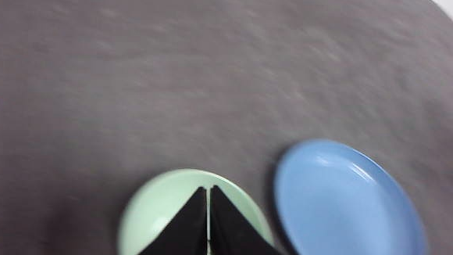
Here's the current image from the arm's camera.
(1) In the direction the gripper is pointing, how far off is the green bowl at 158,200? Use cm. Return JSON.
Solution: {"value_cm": 18.6}
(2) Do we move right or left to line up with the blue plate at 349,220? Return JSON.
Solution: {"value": "right"}
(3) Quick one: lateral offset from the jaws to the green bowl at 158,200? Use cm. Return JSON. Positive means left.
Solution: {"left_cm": 4.9}
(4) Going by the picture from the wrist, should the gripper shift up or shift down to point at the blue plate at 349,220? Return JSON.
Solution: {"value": "down"}
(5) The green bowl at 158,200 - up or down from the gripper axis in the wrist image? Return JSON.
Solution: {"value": "down"}
